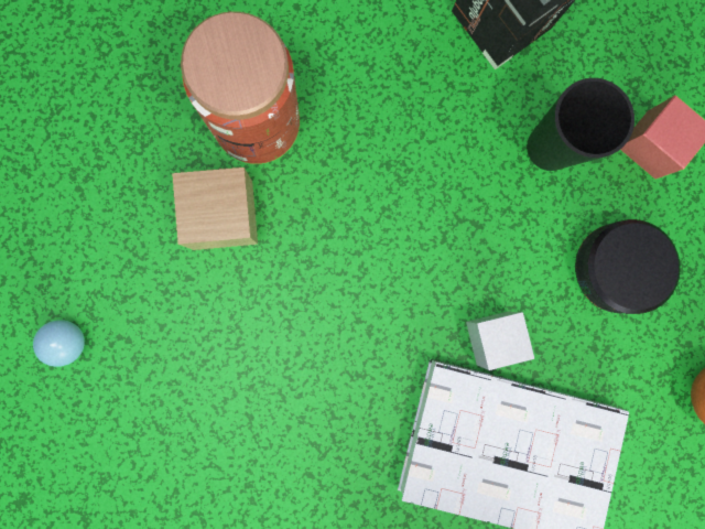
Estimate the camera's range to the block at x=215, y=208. Approximately 0.487 m
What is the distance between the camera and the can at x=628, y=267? Approximately 0.526 m
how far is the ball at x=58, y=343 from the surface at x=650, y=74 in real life Approximately 0.595 m
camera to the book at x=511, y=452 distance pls Approximately 0.517 m
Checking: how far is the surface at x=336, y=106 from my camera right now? Approximately 0.557 m
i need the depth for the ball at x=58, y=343 Approximately 0.495 m
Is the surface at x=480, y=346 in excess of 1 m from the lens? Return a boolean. False
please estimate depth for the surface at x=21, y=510 Approximately 0.522 m
